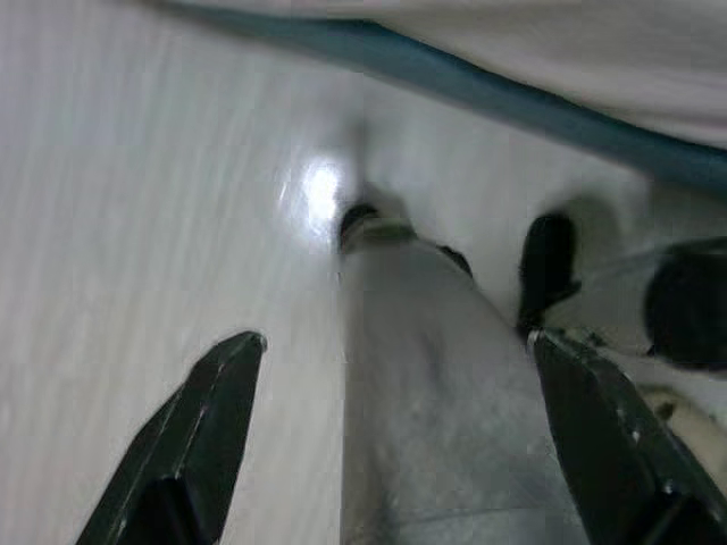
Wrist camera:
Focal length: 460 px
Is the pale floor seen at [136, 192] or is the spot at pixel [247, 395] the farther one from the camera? The pale floor seen at [136, 192]
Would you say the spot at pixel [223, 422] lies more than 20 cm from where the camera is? No
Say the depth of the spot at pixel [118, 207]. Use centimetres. 59.2 cm
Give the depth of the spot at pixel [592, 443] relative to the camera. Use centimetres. 8.5 cm
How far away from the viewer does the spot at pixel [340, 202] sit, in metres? 0.594 m
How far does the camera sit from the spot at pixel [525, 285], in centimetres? 59.9 cm
